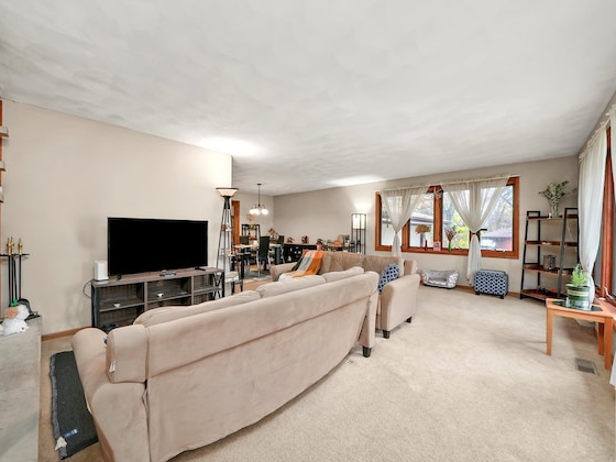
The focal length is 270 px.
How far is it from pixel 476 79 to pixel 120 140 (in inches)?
158

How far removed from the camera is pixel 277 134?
365 centimetres

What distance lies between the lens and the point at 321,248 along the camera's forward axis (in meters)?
7.71

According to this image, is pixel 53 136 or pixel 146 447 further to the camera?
pixel 53 136

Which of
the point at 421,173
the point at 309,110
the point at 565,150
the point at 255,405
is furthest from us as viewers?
the point at 421,173

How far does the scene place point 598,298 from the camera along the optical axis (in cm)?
319

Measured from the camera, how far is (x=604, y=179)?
3218 millimetres

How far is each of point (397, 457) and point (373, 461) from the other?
14 centimetres

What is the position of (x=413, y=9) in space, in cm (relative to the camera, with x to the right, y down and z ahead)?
(61, -128, 155)

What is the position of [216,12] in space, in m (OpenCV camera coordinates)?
(-0.54, -1.29, 1.61)

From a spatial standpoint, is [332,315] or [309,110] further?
[309,110]

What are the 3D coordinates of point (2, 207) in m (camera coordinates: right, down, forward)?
(-3.13, -0.24, 2.80)

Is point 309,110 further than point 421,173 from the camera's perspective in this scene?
No

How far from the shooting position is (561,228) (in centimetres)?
463

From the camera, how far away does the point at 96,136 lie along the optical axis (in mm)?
3303

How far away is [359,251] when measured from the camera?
733 cm

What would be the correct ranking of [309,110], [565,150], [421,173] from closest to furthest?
[309,110], [565,150], [421,173]

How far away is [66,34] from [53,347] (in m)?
2.91

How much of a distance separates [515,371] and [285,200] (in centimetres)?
792

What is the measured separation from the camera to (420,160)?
485 centimetres

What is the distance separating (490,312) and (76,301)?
5.51 meters

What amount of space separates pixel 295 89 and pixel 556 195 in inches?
189

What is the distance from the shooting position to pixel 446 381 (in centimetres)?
221
